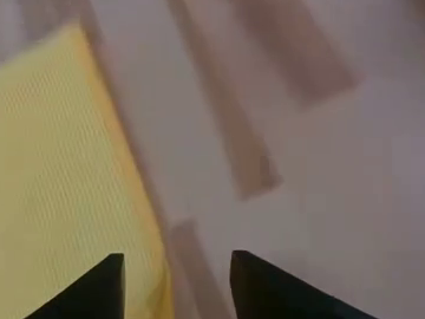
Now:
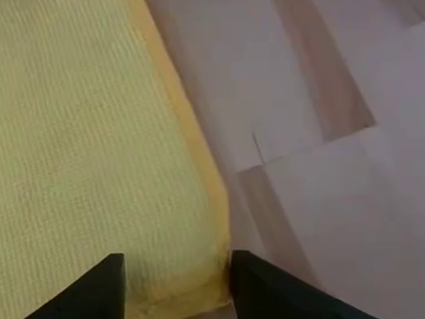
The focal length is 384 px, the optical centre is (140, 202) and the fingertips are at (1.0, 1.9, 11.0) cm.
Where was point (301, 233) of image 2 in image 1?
[220, 278]
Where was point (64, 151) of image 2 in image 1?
[40, 209]
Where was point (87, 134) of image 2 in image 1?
[57, 193]
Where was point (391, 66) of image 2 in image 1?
[294, 138]
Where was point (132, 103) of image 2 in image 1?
[91, 166]
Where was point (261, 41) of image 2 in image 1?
[193, 120]
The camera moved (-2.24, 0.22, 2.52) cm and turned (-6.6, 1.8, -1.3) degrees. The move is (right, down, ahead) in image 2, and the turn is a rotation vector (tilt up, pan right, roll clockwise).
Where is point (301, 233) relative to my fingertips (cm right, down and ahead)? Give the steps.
Match in image 1: (220, 278)
Lens distortion: small
Corrected for the turn = (220, 278) rotated by (6.6, -1.8, 1.3) degrees = (205, 234)
Parallax in x = 205 − 301 = -96 px
Pixels from centre = 205 − 140 = 65 px
Depth = (focal length × move right − pixels from centre × move ahead) / parallax = (384 × (-2.24) − 65 × 2.52) / (-96) = (-860.16 − 163.8) / (-96) = -1023.96 / (-96) = 10.7 cm
Right of the camera = (x − centre x) × depth / focal length = (301 − 140) × 10.7 / 384 = 4.5 cm
Down from the camera = (y − centre y) × depth / focal length = (233 − 202) × 10.7 / 384 = 0.9 cm
Offset = (right, down, depth) − fingertips = (4.5, 0.9, 10.7) − (1.0, 1.9, 11.0) = (3.5, -1.0, -0.3) cm
Would the fingertips close on that exact spot? maybe
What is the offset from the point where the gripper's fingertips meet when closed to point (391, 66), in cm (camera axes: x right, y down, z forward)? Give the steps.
Match in image 1: (294, 138)
Lens distortion: small
Corrected for the turn = (294, 138) rotated by (6.6, -1.8, 1.3) degrees = (286, 96)
Parallax in x = 286 − 391 = -105 px
Pixels from centre = 286 − 140 = 146 px
Depth = (focal length × move right − pixels from centre × move ahead) / parallax = (384 × (-2.24) − 146 × 2.52) / (-105) = (-860.16 − 367.92) / (-105) = -1228.08 / (-105) = 11.7 cm
Right of the camera ≈ 7.8 cm
Down from the camera ≈ -4.2 cm
Offset = (right, down, depth) − fingertips = (7.8, -4.2, 11.7) − (1.0, 1.9, 11.0) = (6.8, -6.1, 0.7) cm
Would the fingertips close on that exact spot? no
